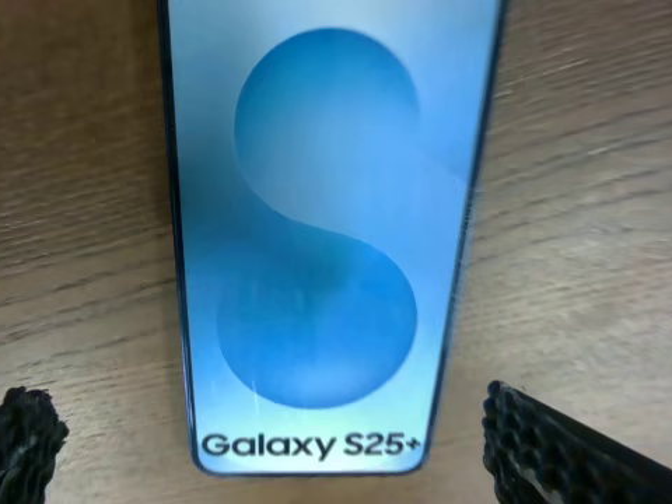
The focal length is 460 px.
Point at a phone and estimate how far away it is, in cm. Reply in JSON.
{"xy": [328, 90], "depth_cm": 10.0}
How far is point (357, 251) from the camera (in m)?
0.114
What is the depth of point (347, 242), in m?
0.113
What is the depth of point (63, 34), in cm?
10.4
